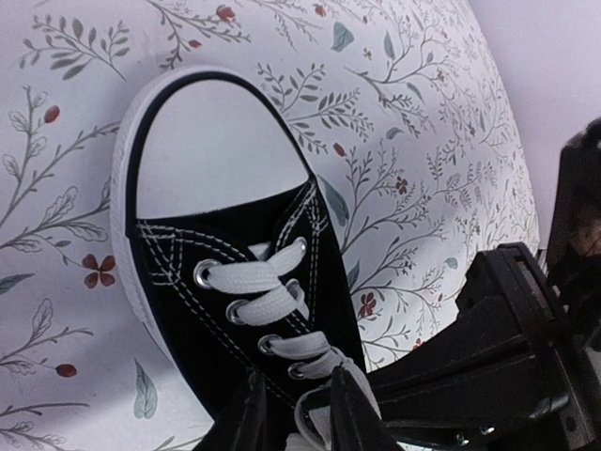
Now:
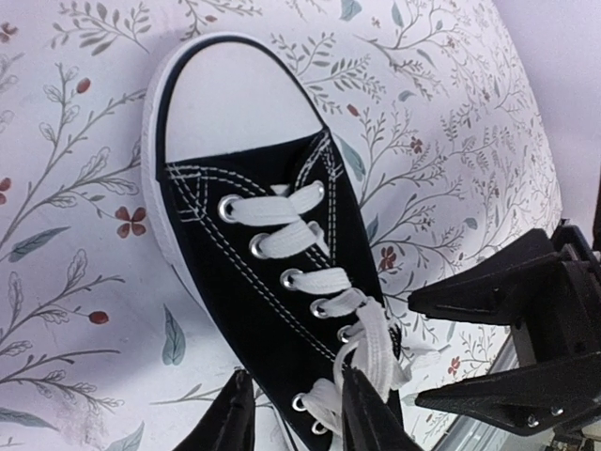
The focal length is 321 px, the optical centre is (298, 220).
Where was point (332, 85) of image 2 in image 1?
[319, 122]
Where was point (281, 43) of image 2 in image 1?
[268, 74]
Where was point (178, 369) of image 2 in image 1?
[151, 422]
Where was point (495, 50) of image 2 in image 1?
[482, 82]
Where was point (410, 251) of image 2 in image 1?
[390, 296]
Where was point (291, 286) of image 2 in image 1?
[269, 351]
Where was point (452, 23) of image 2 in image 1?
[442, 54]
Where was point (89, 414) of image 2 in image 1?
out of view
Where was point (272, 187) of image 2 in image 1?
[252, 248]
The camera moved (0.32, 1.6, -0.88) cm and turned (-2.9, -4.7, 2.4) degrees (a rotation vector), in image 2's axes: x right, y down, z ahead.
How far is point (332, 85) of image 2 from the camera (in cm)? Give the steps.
Match in image 1: (319, 122)
Lens distortion: too large to triangulate
Depth by eye ≈ 18.2 cm
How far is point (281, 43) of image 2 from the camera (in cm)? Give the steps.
Match in image 1: (268, 74)
Lens distortion: too large to triangulate
Depth by eye ≈ 16.5 cm
